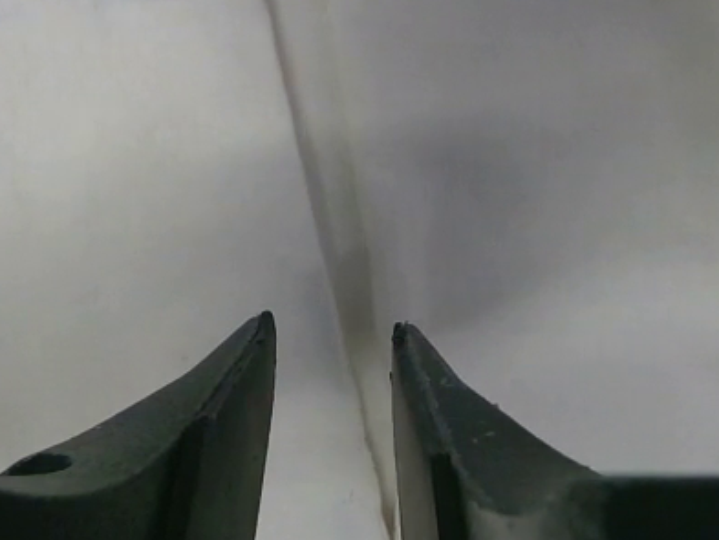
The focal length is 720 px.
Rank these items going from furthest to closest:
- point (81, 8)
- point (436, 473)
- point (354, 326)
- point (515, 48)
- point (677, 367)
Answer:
point (677, 367)
point (354, 326)
point (515, 48)
point (81, 8)
point (436, 473)

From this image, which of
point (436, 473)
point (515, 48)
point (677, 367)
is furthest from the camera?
point (677, 367)

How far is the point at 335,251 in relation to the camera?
0.180m

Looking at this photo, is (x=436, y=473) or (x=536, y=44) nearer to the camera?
(x=436, y=473)

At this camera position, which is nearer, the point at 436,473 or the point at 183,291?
the point at 436,473

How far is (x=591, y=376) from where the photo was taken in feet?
0.679

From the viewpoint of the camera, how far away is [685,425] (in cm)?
22.0

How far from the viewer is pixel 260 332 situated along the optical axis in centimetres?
13.8

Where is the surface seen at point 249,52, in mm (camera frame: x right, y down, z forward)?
(-24, -47, 155)

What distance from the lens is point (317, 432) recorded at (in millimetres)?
198

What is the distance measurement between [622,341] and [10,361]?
16.2 cm

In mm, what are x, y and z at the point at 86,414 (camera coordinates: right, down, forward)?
(-69, 37, 182)

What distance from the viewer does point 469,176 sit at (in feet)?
0.587

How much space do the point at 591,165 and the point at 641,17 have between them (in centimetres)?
3.7

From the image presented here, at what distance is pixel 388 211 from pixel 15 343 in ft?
0.313

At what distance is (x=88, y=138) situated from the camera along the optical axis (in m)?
0.156

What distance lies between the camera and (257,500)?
13.8cm

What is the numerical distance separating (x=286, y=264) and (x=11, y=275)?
63 mm

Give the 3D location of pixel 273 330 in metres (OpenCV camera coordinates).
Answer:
(-0.021, 0.015, 0.174)

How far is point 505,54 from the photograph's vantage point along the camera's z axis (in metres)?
0.167

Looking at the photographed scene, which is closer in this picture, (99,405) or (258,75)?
(258,75)

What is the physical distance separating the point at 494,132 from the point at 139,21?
0.281 ft

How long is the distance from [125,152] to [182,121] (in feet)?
0.048
